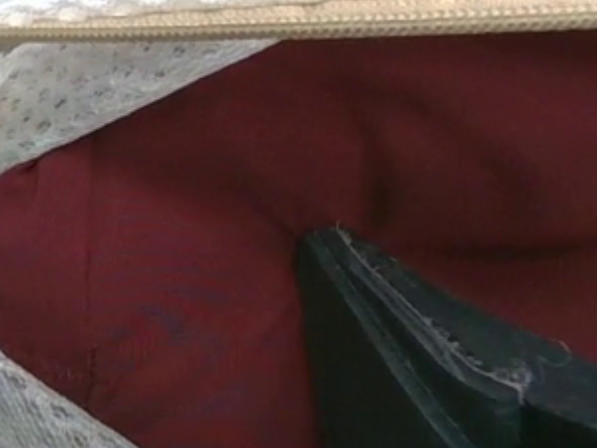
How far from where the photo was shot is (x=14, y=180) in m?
0.128

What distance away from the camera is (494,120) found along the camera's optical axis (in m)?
0.131

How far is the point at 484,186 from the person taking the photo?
0.134 metres

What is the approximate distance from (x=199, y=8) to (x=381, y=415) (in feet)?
0.167

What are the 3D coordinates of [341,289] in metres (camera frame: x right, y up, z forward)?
(0.005, -0.008, 0.119)

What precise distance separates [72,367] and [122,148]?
3.4 centimetres

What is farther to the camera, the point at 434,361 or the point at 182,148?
the point at 182,148

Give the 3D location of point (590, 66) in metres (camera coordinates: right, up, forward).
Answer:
(0.041, 0.023, 0.130)

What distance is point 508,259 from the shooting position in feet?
0.455

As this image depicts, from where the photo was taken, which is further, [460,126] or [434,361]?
[460,126]

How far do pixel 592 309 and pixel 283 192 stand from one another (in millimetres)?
47

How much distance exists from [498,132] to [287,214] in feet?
0.108

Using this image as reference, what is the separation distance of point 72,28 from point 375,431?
6.1 centimetres

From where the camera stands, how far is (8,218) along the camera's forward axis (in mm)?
127

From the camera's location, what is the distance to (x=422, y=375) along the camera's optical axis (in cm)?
9.1

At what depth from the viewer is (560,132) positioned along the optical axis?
130mm

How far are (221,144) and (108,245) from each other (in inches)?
0.92

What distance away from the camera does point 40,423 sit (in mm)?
126

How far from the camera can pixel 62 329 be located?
0.128m

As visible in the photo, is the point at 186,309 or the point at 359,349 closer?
the point at 359,349

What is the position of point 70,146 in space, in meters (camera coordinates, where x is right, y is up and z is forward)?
(-0.035, 0.012, 0.129)
